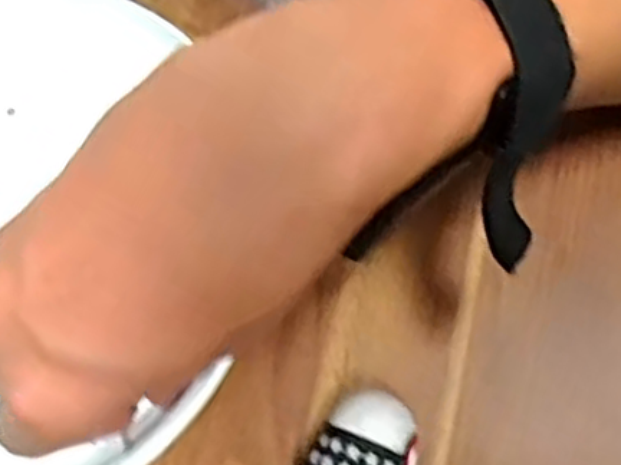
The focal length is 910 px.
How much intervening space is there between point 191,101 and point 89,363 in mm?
68

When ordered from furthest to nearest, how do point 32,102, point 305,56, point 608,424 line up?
1. point 32,102
2. point 608,424
3. point 305,56

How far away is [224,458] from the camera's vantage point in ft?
1.074

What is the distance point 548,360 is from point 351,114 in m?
0.166

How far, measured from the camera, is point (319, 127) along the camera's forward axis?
209 millimetres

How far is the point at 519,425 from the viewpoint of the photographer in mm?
325

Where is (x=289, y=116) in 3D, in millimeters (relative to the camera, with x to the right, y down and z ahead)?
(-4, -26, 209)

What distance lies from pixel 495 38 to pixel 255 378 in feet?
0.528

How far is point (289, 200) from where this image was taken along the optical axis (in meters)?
0.213

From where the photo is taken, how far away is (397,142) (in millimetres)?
211

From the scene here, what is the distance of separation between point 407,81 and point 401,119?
11 millimetres

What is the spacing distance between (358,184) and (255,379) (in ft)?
0.461

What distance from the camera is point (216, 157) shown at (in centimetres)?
21.2

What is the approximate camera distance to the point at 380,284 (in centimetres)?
34.0

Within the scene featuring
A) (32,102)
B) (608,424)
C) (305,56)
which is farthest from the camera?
(32,102)

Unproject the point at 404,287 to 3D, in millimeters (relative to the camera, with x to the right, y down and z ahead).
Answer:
(36, 21, 341)

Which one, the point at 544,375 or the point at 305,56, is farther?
the point at 544,375

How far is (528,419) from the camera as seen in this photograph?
0.326 m

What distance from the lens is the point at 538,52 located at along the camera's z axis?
0.234 meters

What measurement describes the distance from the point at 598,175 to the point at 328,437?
0.154 metres

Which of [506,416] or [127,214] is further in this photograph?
[506,416]

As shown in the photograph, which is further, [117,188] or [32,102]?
[32,102]

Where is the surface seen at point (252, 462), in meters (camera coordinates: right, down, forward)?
(-0.020, 0.081, 0.328)
